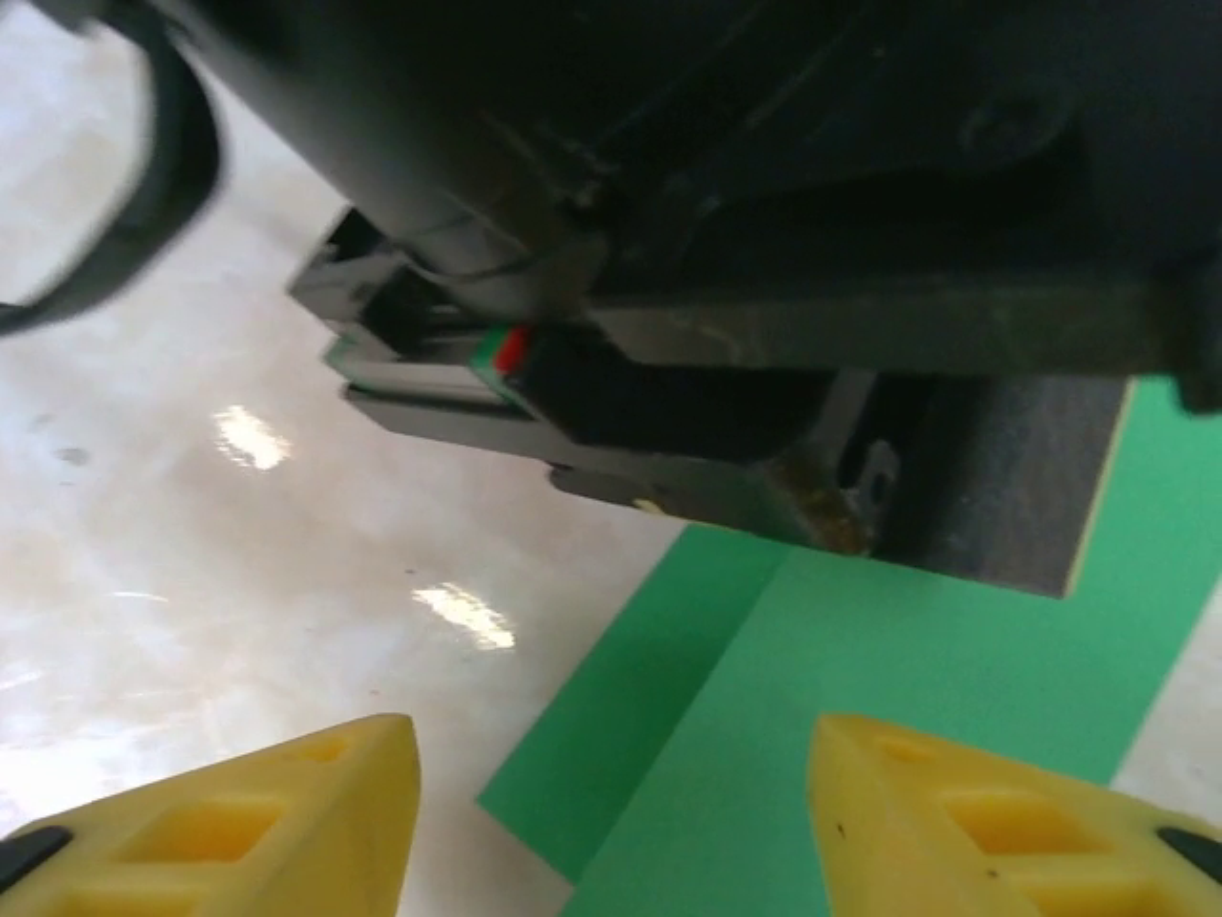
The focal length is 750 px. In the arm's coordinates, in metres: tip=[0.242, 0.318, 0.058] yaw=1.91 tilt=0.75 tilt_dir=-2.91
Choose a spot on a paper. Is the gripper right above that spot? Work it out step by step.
Paper: pixel (898, 640)
Spot straight below the gripper: (588, 730)
Offset right in the picture ≈ 0.063 m
Offset up in the picture ≈ 0.016 m
Picture right, in the arm's axes = (cos(yaw), sin(yaw)) = (cos(1.91), sin(1.91)) = (-0.333, 0.943)
Picture up, in the arm's axes = (-sin(yaw), cos(yaw)) = (-0.943, -0.333)
Move = offset right * picture right + offset up * picture up = 0.063 * (-0.333, 0.943) + 0.016 * (-0.943, -0.333) = (-0.036, 0.054) m
New position = tip + move = (0.242, 0.318) + (-0.036, 0.054) = (0.206, 0.372) m
Distance to move = sqrt((-0.036)^2 + 0.054^2) = 0.065 m
Lined up (within 0.02 m)? 0.065 >= 0.02, so no
